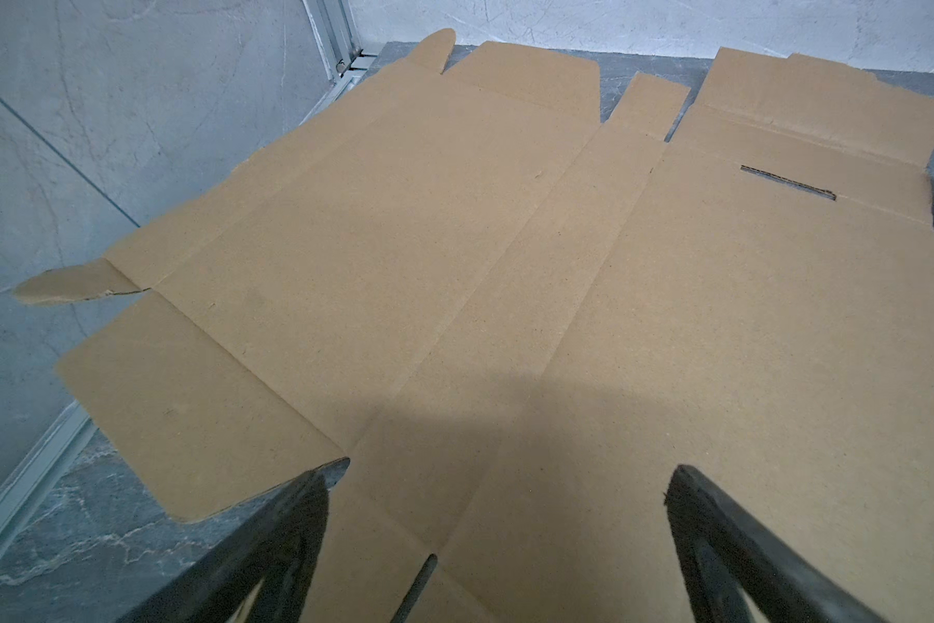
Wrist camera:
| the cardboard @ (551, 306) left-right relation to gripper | right |
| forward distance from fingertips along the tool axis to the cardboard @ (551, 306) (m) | 0.099 |
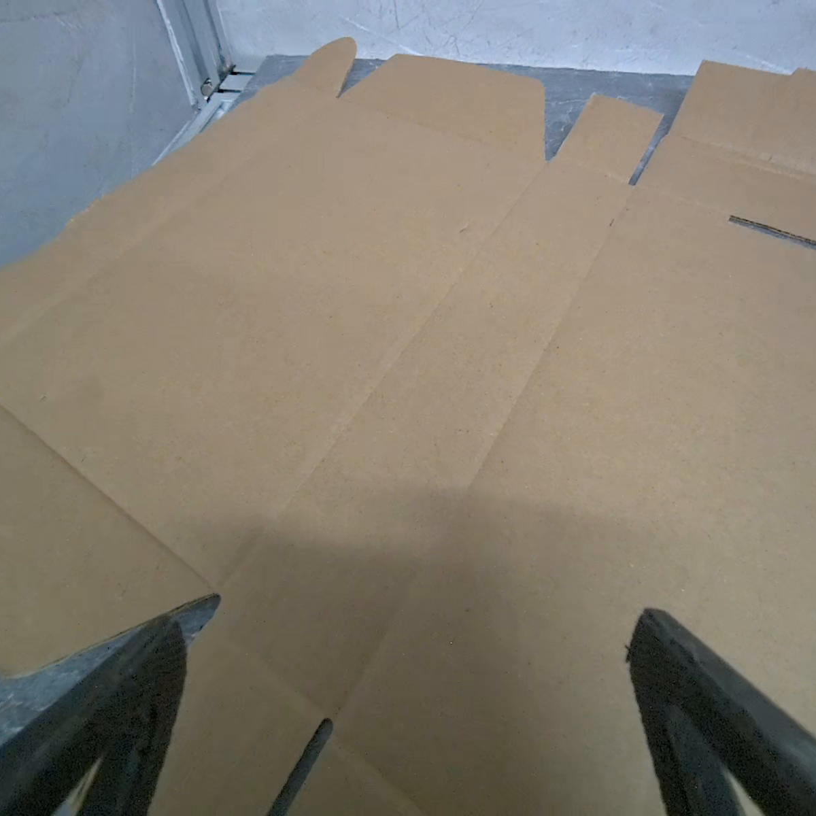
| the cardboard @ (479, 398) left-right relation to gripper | right |
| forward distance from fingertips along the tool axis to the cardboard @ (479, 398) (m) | 0.102 |
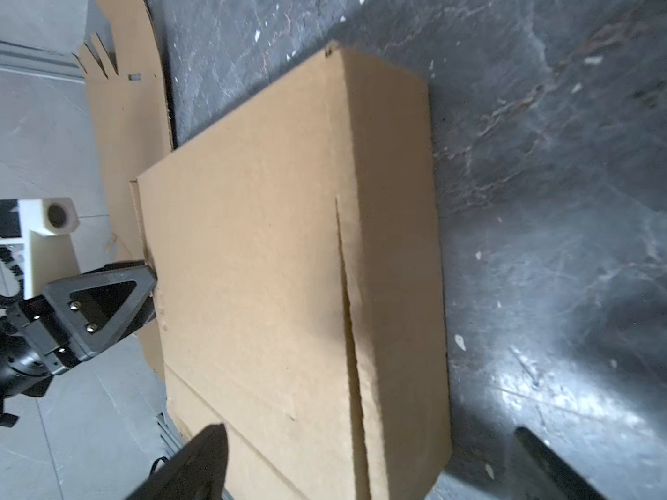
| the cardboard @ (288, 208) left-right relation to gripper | left |
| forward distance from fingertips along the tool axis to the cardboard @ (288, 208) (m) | 0.058 |
